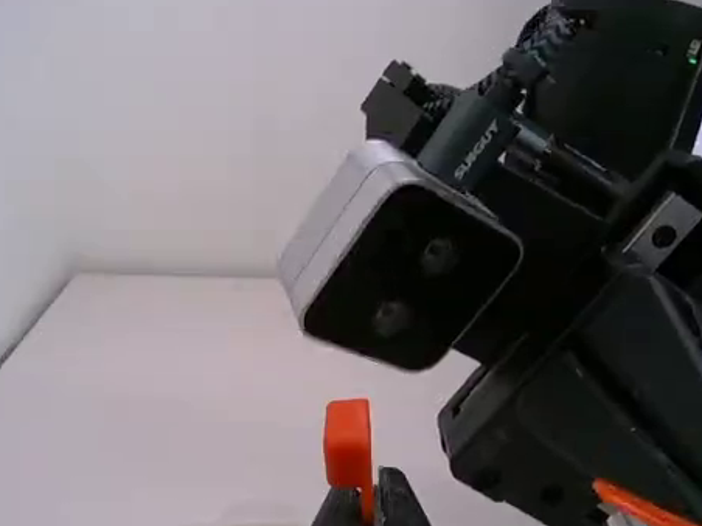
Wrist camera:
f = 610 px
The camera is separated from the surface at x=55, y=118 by 35.4 inches.
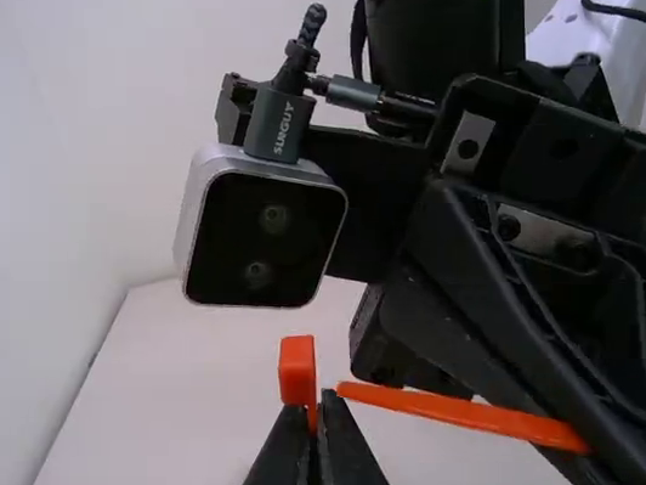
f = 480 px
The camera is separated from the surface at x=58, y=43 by 31.9 inches.
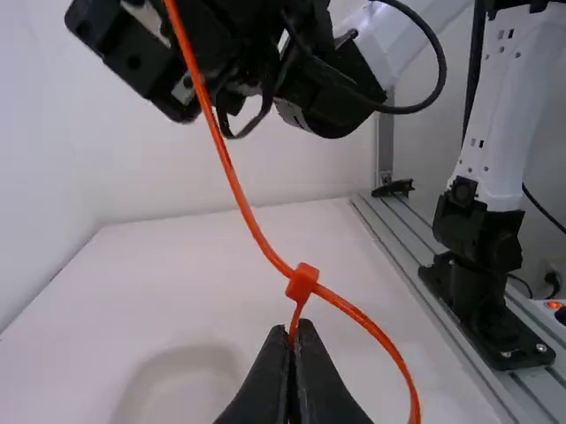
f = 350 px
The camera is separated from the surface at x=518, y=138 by 13.6 inches.
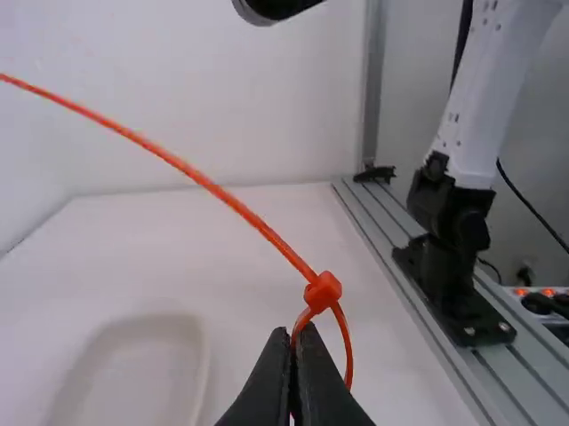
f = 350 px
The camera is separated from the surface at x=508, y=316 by 16.7 inches.
